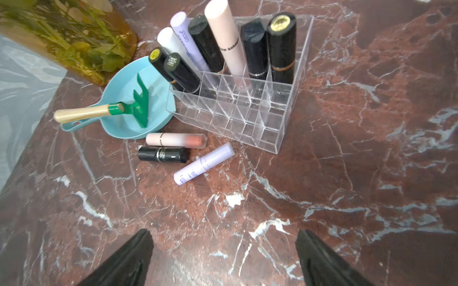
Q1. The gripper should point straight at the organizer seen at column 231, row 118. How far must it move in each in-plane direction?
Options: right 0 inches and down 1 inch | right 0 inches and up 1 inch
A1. right 0 inches and up 1 inch

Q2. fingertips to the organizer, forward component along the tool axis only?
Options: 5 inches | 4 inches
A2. 5 inches

